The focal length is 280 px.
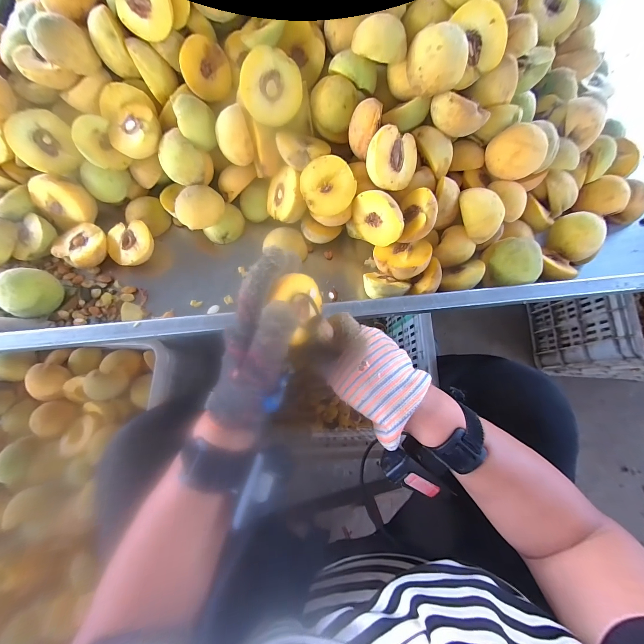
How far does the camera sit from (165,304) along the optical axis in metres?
0.396

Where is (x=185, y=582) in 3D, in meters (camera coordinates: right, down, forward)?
(-0.116, 0.221, 0.233)

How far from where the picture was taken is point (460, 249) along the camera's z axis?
0.368 m

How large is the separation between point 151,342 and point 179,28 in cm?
45.9

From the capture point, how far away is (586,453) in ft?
2.294

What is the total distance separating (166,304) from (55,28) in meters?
0.329

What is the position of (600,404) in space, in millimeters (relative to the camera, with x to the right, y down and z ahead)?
(739, 218, 729)

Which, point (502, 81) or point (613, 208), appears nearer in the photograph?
point (502, 81)

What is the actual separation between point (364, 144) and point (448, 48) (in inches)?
4.64

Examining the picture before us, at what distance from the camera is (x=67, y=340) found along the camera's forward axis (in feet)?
1.083

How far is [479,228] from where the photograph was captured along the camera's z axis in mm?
346

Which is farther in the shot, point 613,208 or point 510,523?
point 613,208

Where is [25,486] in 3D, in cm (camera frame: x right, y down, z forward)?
(-53.9, 29.9, 50.1)

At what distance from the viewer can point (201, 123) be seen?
354 millimetres

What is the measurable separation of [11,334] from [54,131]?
0.270 meters

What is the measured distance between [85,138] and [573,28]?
2.402 feet

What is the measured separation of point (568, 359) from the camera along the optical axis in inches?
26.96

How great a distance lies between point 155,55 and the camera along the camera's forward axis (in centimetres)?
35.2

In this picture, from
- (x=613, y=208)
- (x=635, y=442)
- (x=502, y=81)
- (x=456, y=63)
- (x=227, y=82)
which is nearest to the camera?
(x=456, y=63)

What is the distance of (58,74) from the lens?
1.107 feet

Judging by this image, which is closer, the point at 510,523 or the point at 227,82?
the point at 510,523

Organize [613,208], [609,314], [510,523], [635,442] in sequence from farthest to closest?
[635,442], [609,314], [613,208], [510,523]

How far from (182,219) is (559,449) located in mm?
571
